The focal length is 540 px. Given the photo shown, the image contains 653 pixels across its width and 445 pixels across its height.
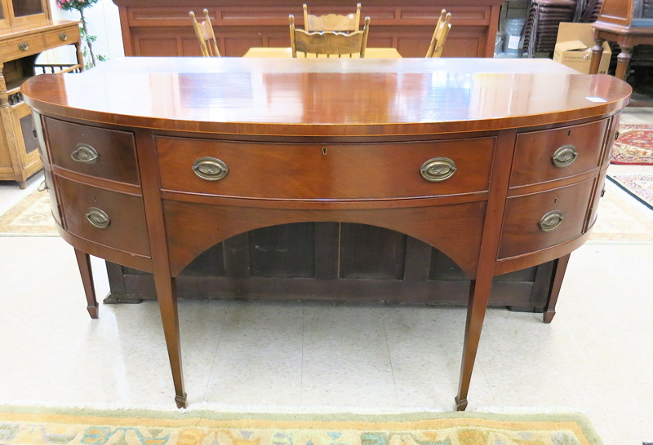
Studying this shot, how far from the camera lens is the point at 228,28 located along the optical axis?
419 centimetres

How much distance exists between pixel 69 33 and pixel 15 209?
141cm

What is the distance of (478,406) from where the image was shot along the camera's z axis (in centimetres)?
156

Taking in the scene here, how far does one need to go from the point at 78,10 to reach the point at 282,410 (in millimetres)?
4783

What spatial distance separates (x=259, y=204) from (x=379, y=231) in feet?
2.20

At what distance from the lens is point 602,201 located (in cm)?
294

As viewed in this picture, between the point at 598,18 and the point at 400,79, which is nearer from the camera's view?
the point at 400,79

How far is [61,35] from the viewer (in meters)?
3.45

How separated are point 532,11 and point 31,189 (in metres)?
5.71

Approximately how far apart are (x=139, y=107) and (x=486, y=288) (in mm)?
956

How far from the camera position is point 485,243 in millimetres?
1316

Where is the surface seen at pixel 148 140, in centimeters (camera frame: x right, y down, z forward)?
(-40, -18, 119)

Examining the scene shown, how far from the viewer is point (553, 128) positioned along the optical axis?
123 centimetres

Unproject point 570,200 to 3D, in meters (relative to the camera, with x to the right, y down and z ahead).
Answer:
(0.62, -0.05, 1.36)

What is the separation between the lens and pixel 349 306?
80.4 inches

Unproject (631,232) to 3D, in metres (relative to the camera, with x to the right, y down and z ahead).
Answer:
(1.48, 0.05, 2.61)

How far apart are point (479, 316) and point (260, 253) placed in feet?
2.55

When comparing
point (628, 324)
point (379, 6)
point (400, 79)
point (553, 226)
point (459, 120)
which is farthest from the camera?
point (379, 6)

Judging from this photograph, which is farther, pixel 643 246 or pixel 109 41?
pixel 109 41

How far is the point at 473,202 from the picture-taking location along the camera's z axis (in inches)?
49.7

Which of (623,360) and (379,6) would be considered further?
(379,6)

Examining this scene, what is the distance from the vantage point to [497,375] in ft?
5.54

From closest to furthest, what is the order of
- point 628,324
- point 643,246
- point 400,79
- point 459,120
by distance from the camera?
point 459,120 → point 400,79 → point 628,324 → point 643,246
